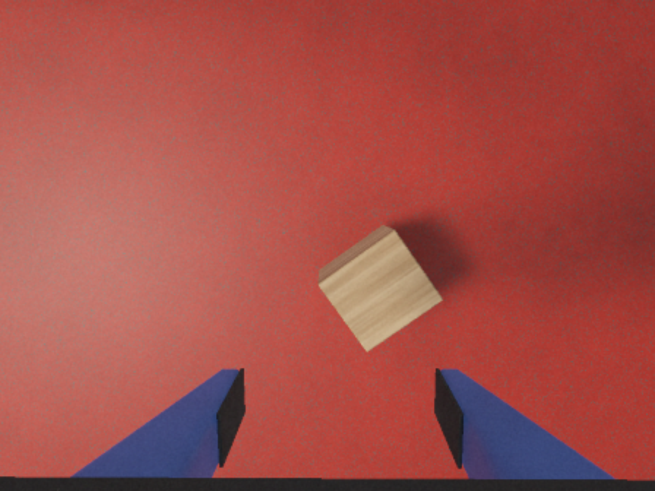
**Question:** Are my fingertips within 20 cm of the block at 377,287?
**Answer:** yes

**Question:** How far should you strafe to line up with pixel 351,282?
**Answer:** 0.8 cm right

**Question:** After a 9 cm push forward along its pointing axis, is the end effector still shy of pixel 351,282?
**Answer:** yes

